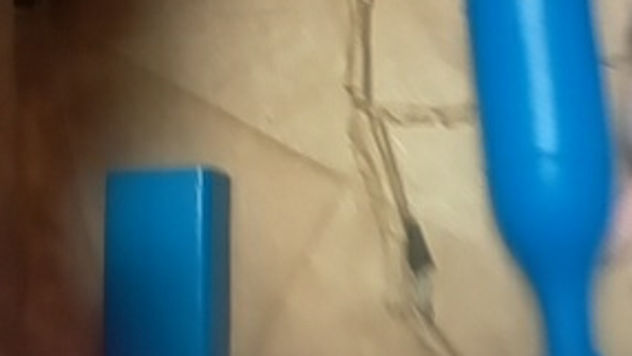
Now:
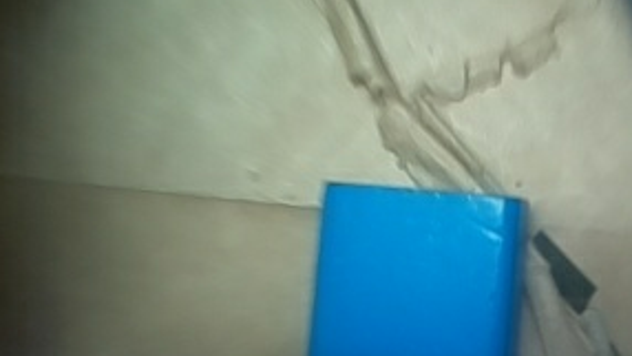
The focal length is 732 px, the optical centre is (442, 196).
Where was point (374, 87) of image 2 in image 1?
[357, 98]
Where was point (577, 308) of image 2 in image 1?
[414, 270]
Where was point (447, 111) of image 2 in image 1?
[392, 129]
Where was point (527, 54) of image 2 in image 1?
[450, 116]
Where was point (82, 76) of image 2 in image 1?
[196, 20]
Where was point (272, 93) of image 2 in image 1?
[300, 77]
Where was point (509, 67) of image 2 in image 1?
[438, 119]
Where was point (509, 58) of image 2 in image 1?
[439, 114]
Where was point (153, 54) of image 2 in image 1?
[242, 25]
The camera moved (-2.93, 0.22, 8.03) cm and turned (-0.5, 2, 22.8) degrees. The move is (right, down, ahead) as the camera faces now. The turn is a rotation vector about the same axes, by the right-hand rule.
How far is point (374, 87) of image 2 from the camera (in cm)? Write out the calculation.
Match in image 1: (357, 98)
Lens distortion: small
Without the rotation = (357, 98) rotated by (0.5, -2, -22.8) degrees = (299, 137)
Parallax in x = 299 - 374 = -75 px
Pixels from centre = 299 - 442 = -143 px
Depth = (focal length * move right - pixels from centre * move ahead) / parallax = (732 * (-2.93) - (-143) * 8.03) / (-75) = (-2144.76 - (-1148.29)) / (-75) = -996.47 / (-75) = 13.3 cm
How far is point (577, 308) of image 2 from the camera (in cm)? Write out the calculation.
Match in image 1: (414, 270)
Lens distortion: small
Without the rotation = (414, 270) rotated by (0.5, -2, -22.8) degrees = (419, 274)
Parallax in x = 419 - 577 = -158 px
Pixels from centre = 419 - 442 = -23 px
Depth = (focal length * move right - pixels from centre * move ahead) / parallax = (732 * (-2.93) - (-23) * 8.03) / (-158) = (-2144.76 - (-184.69)) / (-158) = -1960.07 / (-158) = 12.4 cm
